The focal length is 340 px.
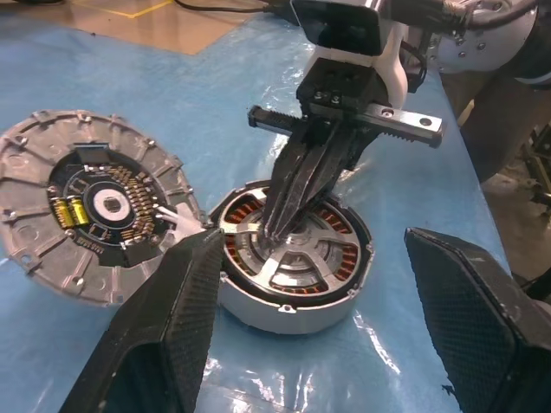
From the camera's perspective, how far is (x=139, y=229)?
0.150 m

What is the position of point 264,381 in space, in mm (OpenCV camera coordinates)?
(-5, 83, 158)

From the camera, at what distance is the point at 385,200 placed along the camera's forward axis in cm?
27.3

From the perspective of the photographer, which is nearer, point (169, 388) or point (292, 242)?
point (169, 388)

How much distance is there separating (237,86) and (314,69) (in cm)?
23.0

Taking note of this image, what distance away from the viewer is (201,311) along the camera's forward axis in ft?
0.264

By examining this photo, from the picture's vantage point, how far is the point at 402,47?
202mm

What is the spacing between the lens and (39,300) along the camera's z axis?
6.82 inches

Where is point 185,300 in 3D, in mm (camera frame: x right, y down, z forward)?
(-18, 19, 69)

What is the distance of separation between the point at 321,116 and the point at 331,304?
0.098m

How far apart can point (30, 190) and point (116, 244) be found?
3.7cm

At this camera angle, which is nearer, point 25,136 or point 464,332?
point 464,332

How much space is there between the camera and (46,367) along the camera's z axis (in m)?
0.151

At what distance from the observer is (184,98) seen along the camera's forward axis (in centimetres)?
35.7

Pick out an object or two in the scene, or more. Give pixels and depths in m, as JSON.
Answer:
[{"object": "lid", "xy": [95, 203], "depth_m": 0.139}]

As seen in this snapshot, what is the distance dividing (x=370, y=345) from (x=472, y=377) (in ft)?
0.385

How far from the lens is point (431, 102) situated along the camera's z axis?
443mm

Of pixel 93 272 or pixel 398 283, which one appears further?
pixel 398 283
